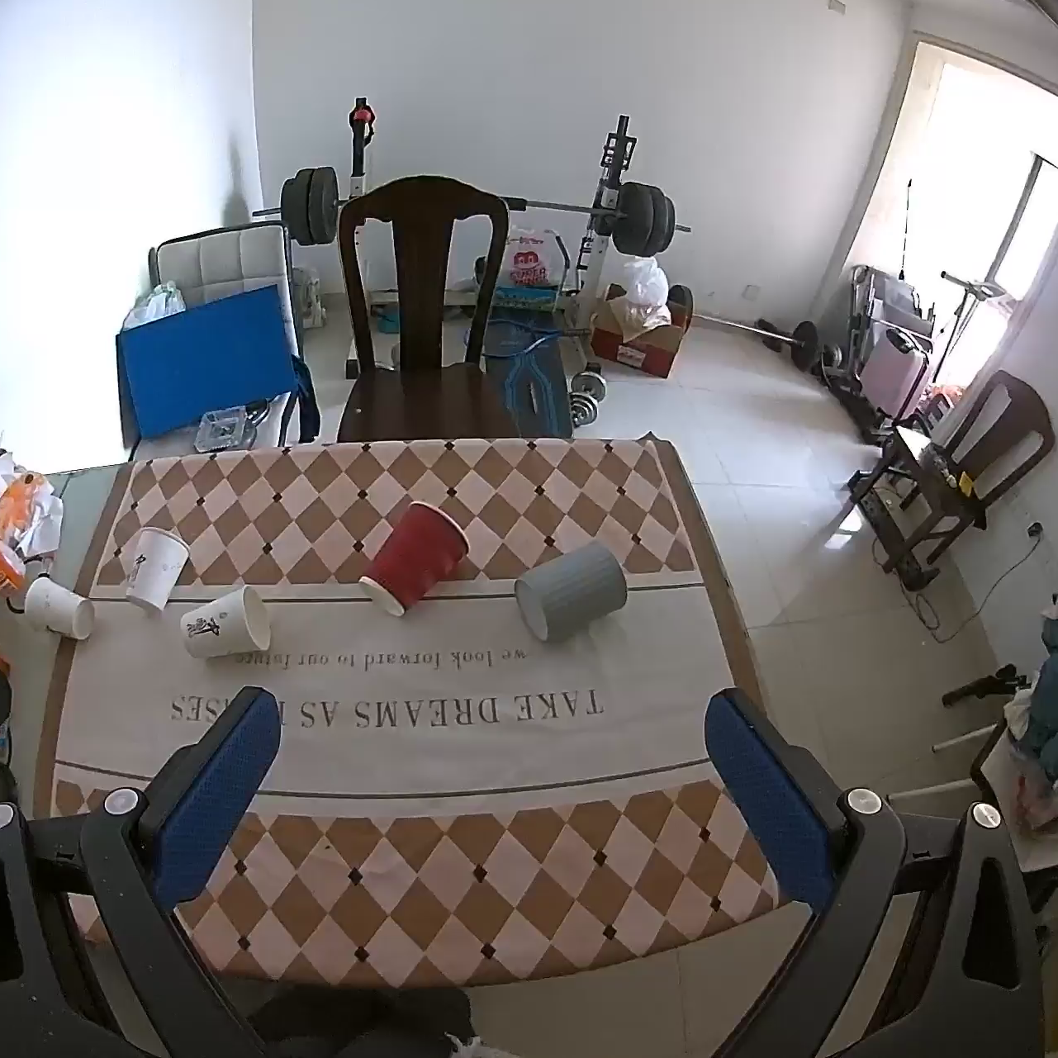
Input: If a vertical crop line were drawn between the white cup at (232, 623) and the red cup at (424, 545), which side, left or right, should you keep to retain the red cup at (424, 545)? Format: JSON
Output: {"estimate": "right"}
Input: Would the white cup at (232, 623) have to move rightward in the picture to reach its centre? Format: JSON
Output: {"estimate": "yes"}
